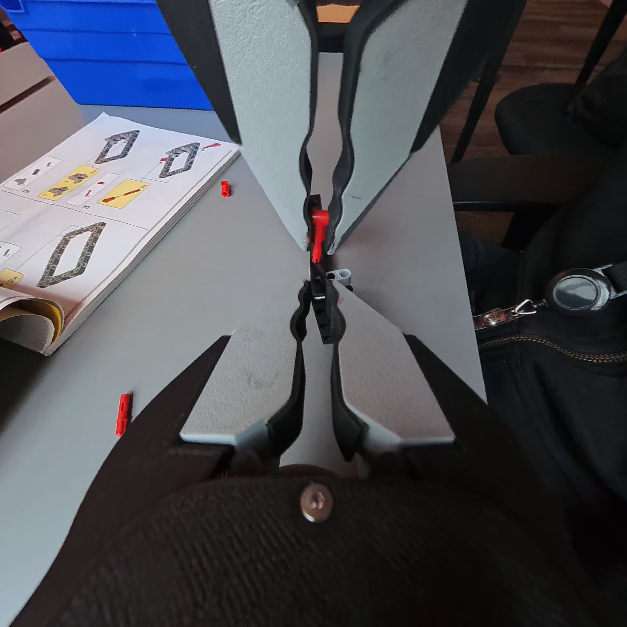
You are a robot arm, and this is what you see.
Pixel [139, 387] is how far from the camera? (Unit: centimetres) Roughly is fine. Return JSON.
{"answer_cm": 18}

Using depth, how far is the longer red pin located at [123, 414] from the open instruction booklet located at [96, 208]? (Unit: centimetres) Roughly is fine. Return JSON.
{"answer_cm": 21}

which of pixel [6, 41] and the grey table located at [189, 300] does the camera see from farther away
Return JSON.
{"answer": "pixel [6, 41]"}

